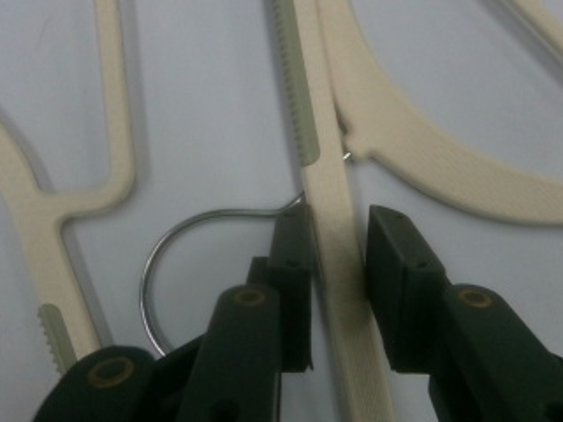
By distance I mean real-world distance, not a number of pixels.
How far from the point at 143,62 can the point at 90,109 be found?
2.1 centimetres

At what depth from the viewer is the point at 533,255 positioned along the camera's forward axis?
0.365ft

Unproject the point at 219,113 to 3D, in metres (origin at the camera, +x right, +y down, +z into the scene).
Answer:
(-0.019, -0.029, 0.116)

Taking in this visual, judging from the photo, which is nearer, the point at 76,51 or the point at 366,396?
the point at 366,396

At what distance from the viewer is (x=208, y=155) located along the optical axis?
0.376ft

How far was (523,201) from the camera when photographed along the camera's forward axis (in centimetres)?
11.0

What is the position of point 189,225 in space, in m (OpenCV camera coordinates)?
(-0.026, 0.004, 0.112)

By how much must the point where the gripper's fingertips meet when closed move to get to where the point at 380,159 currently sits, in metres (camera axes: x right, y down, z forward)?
(0.014, -0.022, 0.000)

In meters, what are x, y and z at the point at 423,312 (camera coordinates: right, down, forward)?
(0.026, 0.018, 0.068)

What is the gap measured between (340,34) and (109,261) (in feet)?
0.291

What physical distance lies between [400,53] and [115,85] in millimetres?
88

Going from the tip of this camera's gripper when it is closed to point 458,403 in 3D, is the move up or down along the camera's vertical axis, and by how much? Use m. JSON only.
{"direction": "down", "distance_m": 0.024}

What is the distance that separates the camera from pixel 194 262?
0.363 feet

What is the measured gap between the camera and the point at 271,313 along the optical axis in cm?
6.3

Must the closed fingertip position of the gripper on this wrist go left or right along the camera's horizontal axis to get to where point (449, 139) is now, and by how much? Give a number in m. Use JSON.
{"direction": "right", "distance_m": 0.036}

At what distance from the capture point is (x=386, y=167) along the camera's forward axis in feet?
0.373

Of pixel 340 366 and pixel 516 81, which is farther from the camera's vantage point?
pixel 516 81

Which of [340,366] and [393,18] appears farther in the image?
[393,18]

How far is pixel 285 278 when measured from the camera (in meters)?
0.070

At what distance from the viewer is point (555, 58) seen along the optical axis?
11.9cm

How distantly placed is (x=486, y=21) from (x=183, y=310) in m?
0.131

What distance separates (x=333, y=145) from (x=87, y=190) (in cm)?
7.1

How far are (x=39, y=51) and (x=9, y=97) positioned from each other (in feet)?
0.053

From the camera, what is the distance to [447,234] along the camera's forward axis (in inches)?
4.41

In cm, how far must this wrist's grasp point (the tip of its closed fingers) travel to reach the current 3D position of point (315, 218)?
2.0
